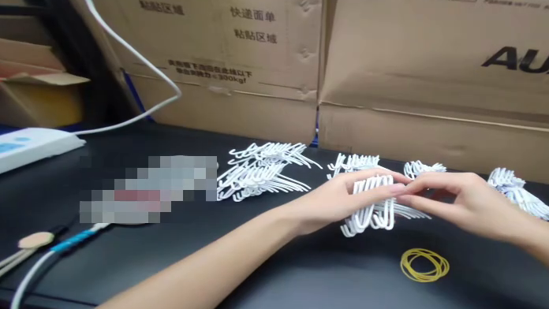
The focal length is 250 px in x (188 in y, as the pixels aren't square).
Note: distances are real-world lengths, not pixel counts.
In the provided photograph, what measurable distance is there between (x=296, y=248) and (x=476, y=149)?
1.304 ft

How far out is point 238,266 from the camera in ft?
0.727

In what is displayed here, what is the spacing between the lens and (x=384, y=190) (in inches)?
8.50

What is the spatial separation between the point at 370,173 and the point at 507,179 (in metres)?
0.283

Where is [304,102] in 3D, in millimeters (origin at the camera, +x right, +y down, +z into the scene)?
(56, -124, 469)

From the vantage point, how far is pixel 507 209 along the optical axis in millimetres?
150

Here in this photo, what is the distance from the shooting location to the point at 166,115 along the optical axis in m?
0.629

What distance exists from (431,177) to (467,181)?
0.032 meters

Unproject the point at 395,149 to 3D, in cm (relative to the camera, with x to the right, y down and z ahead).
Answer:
(23.0, -1.5, 44.4)

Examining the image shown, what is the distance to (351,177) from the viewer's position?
254mm

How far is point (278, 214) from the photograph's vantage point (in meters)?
0.236

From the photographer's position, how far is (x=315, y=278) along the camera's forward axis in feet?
0.842

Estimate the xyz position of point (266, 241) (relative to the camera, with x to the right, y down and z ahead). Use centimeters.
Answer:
(-0.8, 10.6, 23.3)

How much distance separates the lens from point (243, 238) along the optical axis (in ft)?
0.756

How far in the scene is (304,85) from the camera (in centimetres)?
44.7
